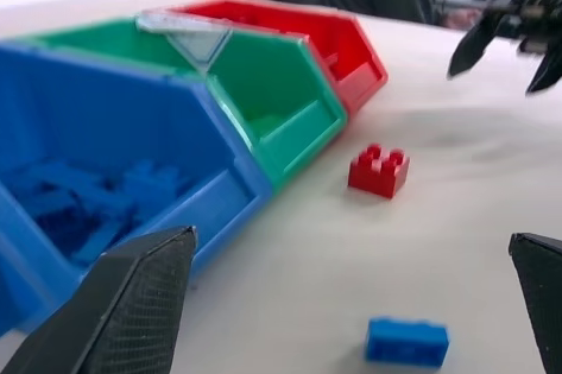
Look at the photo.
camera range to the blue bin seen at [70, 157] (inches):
11.0
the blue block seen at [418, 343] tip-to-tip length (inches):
1.2
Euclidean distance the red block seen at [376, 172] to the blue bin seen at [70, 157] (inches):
7.4
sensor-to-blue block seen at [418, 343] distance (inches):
7.4
